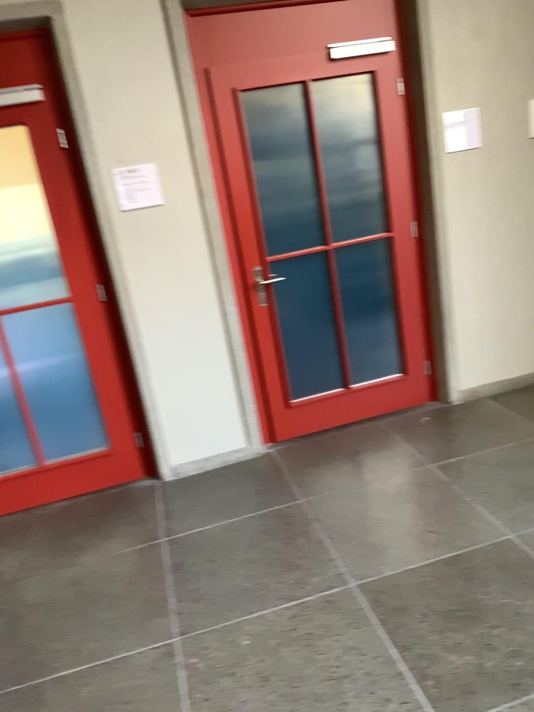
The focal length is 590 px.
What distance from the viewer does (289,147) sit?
3.24 meters

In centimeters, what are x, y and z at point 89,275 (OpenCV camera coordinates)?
(-94, -41, 312)

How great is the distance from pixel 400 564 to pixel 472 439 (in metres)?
1.14

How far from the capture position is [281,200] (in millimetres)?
3305

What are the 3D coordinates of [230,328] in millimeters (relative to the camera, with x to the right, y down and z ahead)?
(-207, -143, 3305)

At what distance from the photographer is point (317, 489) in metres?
3.01

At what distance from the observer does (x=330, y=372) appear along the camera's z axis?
361cm

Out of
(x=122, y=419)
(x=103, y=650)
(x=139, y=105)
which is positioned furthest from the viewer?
(x=122, y=419)

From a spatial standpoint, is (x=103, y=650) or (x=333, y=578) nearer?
(x=103, y=650)

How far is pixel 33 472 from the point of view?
331cm

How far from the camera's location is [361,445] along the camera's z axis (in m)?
3.40

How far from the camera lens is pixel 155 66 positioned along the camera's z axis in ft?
9.48

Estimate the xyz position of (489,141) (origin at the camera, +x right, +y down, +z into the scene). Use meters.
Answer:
(1.28, -1.23, 3.44)

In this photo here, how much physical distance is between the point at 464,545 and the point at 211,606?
1.04 metres

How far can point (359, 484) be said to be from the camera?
299cm

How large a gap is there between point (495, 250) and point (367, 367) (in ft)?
3.45

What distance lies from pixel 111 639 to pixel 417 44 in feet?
10.5

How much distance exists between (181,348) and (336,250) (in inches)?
41.8

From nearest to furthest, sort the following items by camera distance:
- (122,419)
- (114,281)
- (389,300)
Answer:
(114,281) → (122,419) → (389,300)

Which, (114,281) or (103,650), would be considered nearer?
(103,650)

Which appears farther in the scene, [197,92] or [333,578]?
[197,92]

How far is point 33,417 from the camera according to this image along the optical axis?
10.7ft

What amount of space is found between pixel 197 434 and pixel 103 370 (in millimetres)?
643
